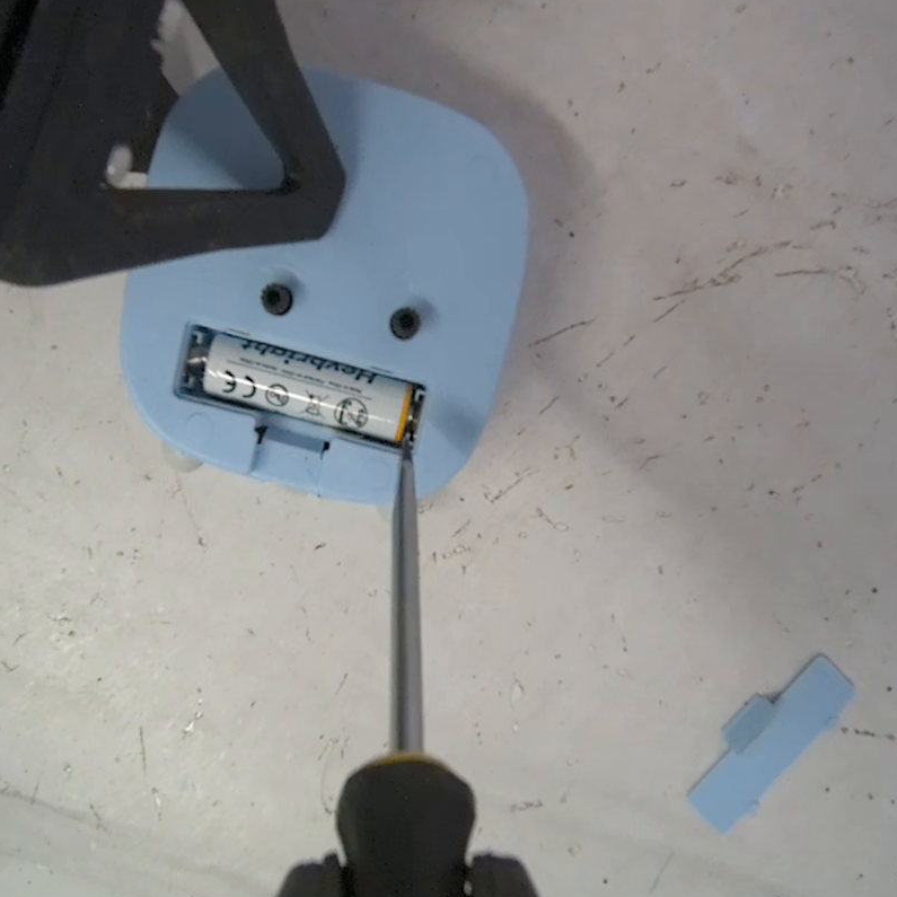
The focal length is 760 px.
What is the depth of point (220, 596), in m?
0.22
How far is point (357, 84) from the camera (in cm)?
17.1
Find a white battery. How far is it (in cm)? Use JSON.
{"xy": [310, 388], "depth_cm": 17.8}
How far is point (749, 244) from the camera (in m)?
0.22
